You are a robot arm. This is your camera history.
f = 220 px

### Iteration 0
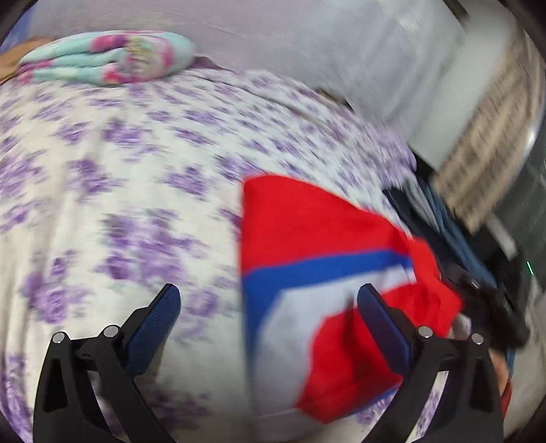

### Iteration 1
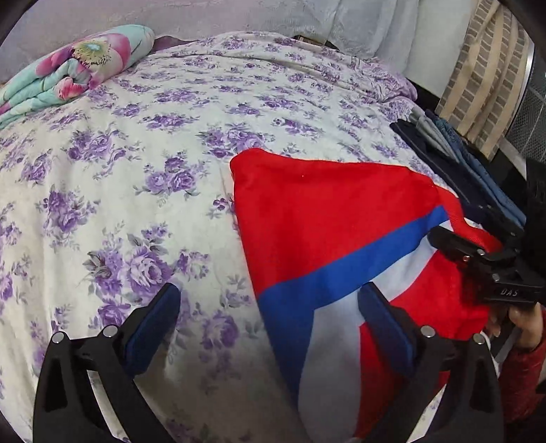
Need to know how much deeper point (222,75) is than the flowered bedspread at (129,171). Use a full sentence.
The distance from the camera to point (222,75) minus the distance to the flowered bedspread at (129,171) comes out to 242 millimeters.

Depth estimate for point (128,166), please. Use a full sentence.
Point (128,166) has a depth from the camera of 139 millimeters.

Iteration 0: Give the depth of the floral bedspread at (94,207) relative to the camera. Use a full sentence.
Relative to the camera, the floral bedspread at (94,207) sits at a depth of 111 millimeters.

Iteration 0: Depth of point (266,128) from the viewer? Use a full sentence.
Measured from the camera, point (266,128) is 419 millimeters away.

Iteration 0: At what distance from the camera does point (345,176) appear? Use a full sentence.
Along the camera's viewing axis, point (345,176) is 421 millimeters out.

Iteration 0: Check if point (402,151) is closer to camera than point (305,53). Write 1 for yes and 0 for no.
0

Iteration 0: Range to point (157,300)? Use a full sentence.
Along the camera's viewing axis, point (157,300) is 79 millimeters out.

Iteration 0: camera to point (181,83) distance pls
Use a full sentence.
In camera coordinates, point (181,83) has a depth of 435 millimeters.

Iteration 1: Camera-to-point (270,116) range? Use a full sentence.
The distance from the camera to point (270,116) comes out to 255 millimeters.

